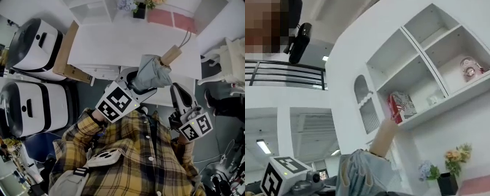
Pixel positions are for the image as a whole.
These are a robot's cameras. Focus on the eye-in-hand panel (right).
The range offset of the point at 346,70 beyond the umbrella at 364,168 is 1.70 m.
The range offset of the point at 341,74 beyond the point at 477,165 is 1.58 m.
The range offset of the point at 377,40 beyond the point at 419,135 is 0.57 m.
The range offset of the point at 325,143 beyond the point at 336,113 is 2.18 m.
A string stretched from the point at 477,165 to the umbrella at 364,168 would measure 0.75 m.
